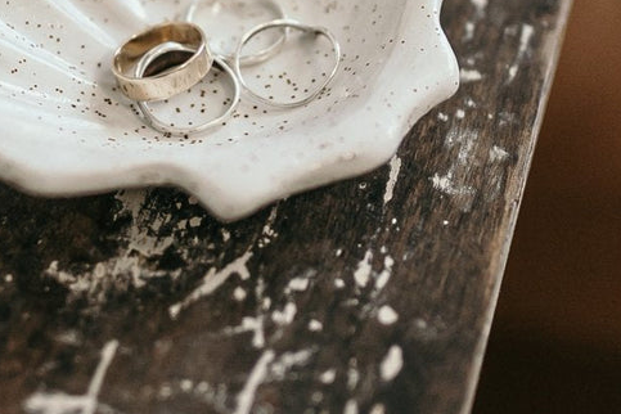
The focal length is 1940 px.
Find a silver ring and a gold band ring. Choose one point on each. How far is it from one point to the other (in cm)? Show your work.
Silver ring: pixel (287, 27), depth ≈ 36.8 cm
Gold band ring: pixel (163, 79), depth ≈ 34.7 cm
Difference across the image ≈ 2.4 cm
Depth difference = 36.8 − 34.7 = 2.1 cm
Total distance = √(difference across the image² + depth difference²) = √(2.4² + 2.1²) = 3.2 cm
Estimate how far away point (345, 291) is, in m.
0.331
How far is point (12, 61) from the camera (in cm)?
35.0
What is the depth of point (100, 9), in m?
0.372
